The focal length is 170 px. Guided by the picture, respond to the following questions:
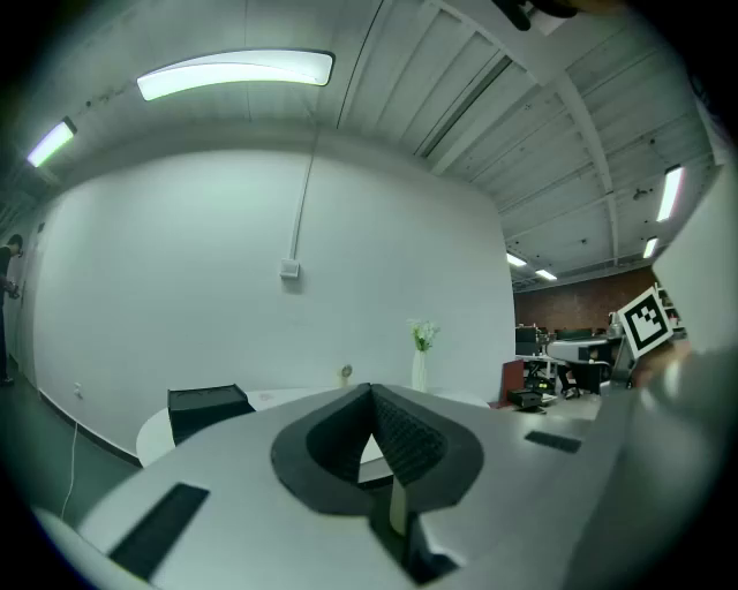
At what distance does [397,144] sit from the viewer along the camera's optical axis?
1238mm

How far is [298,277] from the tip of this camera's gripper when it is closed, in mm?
843

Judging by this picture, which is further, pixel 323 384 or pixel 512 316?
pixel 512 316

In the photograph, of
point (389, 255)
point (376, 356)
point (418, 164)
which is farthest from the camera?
point (418, 164)

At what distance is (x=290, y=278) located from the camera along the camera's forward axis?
2.742 feet

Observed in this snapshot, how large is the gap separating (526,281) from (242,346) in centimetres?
553.4

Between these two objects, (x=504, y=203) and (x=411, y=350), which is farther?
(x=504, y=203)

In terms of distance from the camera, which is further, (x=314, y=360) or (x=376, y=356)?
(x=376, y=356)

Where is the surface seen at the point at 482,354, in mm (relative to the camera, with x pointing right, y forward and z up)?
(928, 1232, -471)

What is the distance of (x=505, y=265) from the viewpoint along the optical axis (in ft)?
4.965

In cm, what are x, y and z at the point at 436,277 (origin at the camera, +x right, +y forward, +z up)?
(46.8, 114.8, 13.4)

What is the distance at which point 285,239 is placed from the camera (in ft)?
2.814

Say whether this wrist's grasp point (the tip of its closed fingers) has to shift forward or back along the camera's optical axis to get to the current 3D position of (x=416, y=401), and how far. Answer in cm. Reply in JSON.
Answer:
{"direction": "back", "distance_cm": 2.7}

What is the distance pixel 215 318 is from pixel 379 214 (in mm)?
1112

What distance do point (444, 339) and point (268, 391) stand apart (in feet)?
3.532

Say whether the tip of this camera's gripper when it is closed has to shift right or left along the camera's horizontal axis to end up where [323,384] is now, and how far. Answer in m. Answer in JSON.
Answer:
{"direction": "left", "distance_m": 0.234}

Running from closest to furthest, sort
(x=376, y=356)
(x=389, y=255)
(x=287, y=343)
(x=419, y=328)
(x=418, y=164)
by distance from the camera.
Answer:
(x=419, y=328) → (x=287, y=343) → (x=376, y=356) → (x=389, y=255) → (x=418, y=164)

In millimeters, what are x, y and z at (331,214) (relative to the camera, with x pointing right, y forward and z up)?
(-217, 963, 484)

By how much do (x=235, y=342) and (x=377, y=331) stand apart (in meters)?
0.730

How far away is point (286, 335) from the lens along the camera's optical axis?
2.604ft

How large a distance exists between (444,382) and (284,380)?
99.2 centimetres

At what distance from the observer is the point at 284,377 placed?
29.77 inches

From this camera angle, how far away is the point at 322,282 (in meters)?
0.889

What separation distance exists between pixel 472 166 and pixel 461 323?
60.17 inches

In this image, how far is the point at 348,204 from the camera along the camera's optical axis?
101.0 cm

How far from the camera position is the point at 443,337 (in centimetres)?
110.2

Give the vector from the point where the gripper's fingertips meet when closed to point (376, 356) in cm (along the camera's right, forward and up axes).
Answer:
(3.7, 81.6, -27.7)
